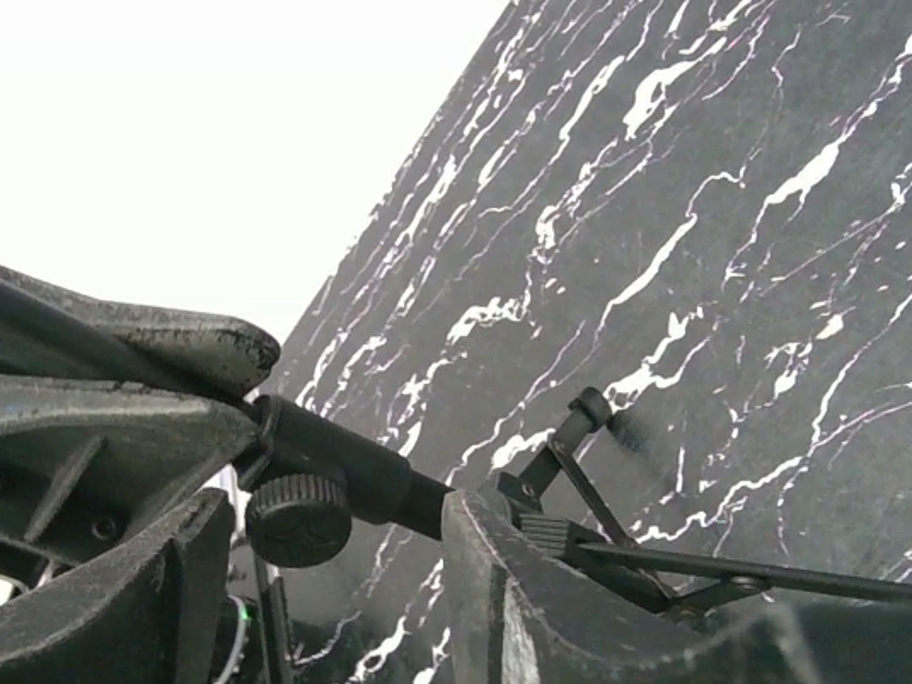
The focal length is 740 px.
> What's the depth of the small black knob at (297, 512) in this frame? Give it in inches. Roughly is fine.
6 in
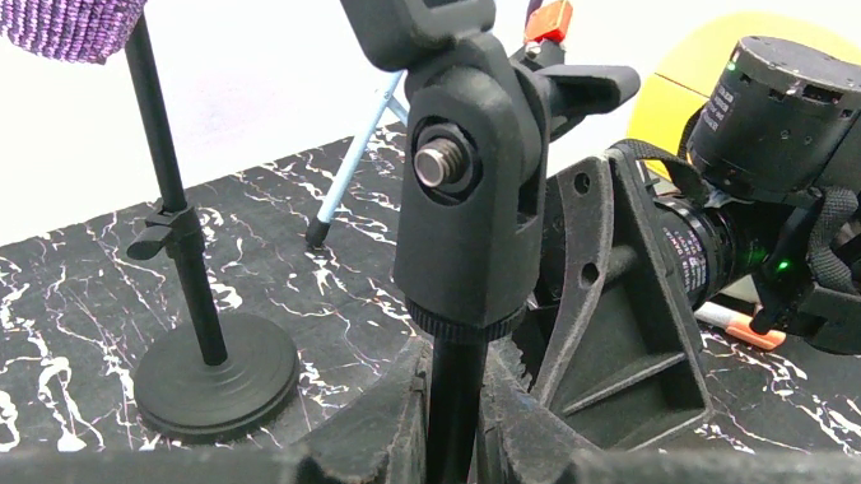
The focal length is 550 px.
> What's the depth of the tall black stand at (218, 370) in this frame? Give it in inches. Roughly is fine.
15 in
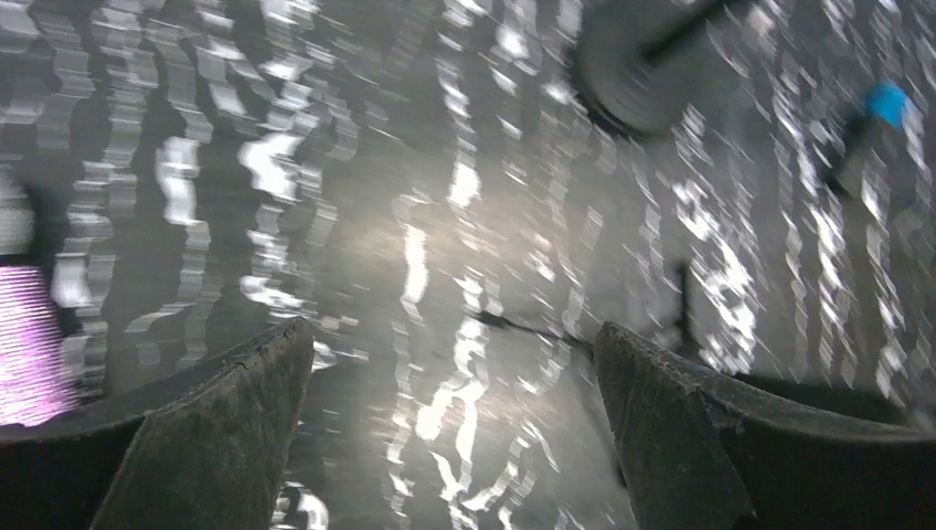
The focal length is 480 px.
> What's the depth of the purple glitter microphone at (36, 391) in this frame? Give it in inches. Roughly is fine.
9 in
